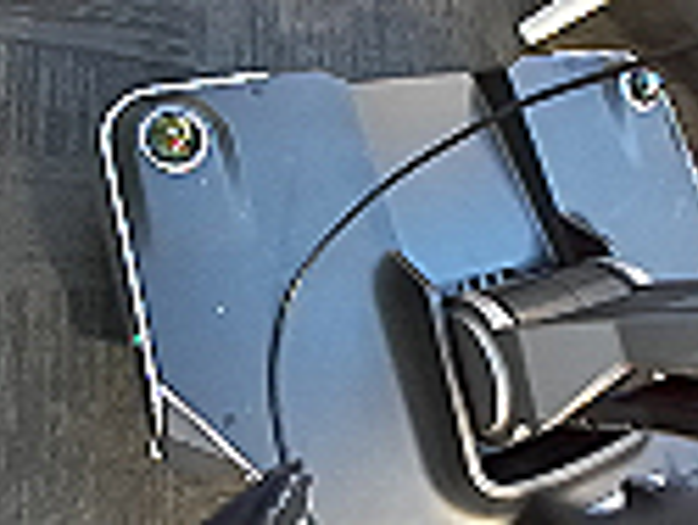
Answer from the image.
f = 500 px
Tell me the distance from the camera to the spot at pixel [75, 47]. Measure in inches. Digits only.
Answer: 27.7
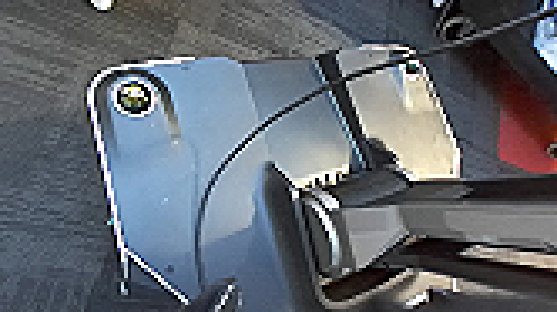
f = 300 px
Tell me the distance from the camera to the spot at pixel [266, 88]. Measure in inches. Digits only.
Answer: 20.7
